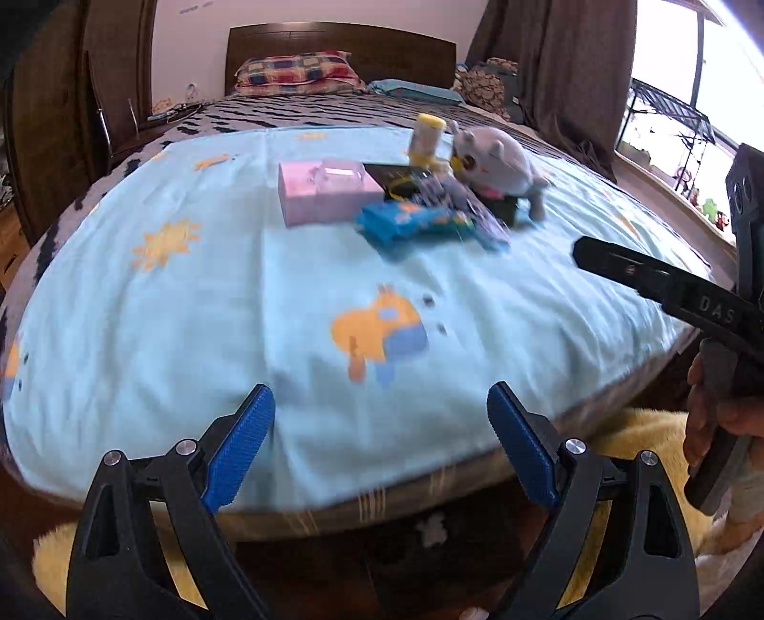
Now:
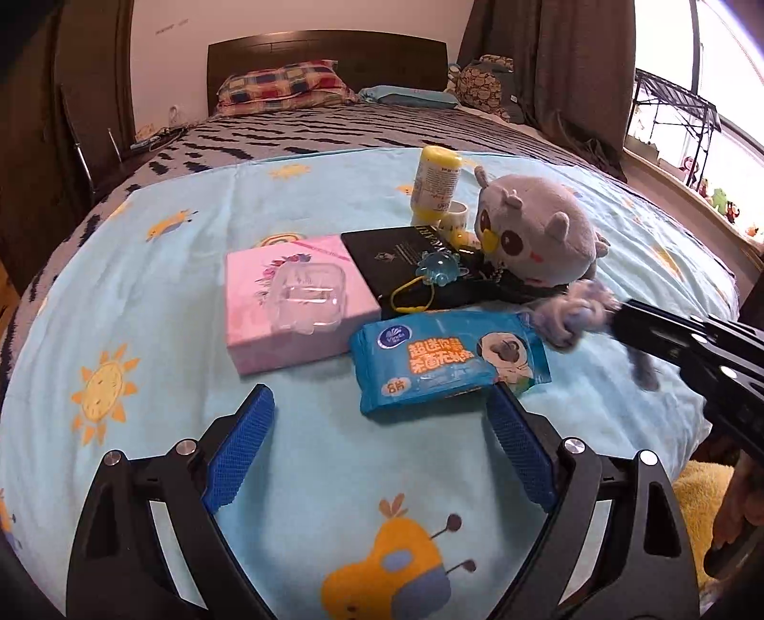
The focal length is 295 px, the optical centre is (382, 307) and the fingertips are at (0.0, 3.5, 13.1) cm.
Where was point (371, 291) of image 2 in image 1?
[378, 184]
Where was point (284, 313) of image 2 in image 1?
[324, 186]
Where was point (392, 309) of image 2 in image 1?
[389, 195]
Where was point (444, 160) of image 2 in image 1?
[432, 121]
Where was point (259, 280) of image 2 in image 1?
[306, 174]
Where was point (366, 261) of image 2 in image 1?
[376, 175]
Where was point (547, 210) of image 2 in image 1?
[490, 140]
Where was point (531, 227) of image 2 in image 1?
[480, 151]
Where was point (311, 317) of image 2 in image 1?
[341, 187]
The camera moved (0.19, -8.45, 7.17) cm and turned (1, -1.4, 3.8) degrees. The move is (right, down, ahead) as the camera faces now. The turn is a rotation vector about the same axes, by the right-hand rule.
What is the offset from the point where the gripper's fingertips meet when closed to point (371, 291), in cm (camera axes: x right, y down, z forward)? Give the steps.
Same point in image 1: (378, 184)
Lens distortion: too large to triangulate
Depth: about 14.9 cm
Right of the camera = (x - centre x) * depth / focal length = (371 - 382) * 14.9 / 295 = -0.6 cm
Down from the camera = (y - centre y) * depth / focal length = (291 - 307) * 14.9 / 295 = -0.8 cm
Offset = (right, down, depth) - fingertips = (-0.6, -0.8, 14.9) - (0.0, 3.5, 13.1) = (-0.6, -4.3, 1.8) cm
Is that point where the fingertips would close? no
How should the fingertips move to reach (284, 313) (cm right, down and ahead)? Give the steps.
Same point in image 1: (324, 186)
Lens distortion: too large to triangulate
Depth: about 13.0 cm
Right of the camera: about -4.5 cm
Down from the camera: about 0.3 cm
Offset = (right, down, depth) - fingertips = (-4.5, 0.3, 13.0) - (0.0, 3.5, 13.1) = (-4.5, -3.2, -0.1) cm
Is that point where the fingertips would close? no
